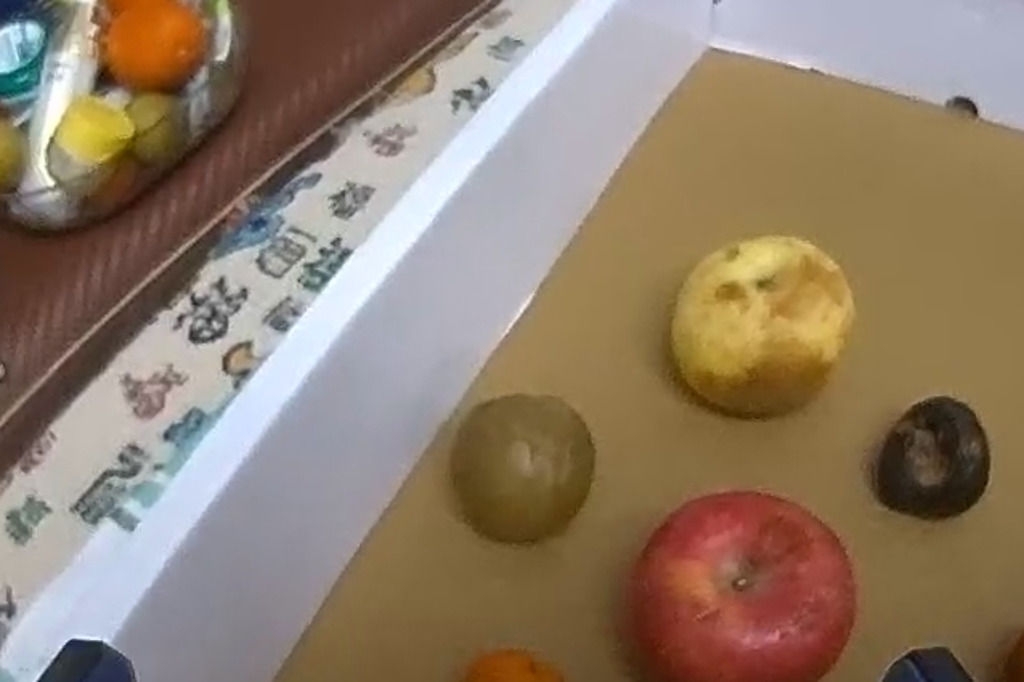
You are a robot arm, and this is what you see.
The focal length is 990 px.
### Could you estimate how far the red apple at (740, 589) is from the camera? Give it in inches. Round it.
10 inches.

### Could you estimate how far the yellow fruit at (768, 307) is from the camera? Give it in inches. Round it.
13 inches.

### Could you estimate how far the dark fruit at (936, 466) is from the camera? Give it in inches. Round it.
13 inches.

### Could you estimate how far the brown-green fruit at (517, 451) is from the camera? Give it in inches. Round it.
13 inches.

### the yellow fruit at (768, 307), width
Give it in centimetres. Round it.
Around 6 centimetres, I'd say.

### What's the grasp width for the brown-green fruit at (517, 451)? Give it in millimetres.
That'd be about 48 millimetres.

